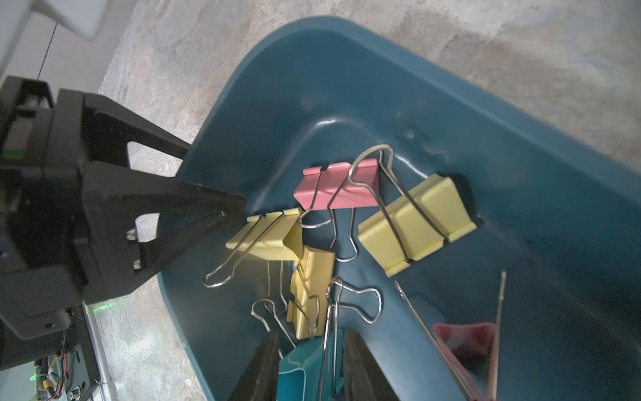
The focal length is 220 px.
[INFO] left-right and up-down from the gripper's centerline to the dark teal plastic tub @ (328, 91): right: 1 centimetre and up: 9 centimetres
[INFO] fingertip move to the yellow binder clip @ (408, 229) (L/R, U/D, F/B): right: 5 centimetres, up: 3 centimetres and forward: 4 centimetres
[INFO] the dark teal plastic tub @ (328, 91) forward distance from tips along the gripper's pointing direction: 8 centimetres
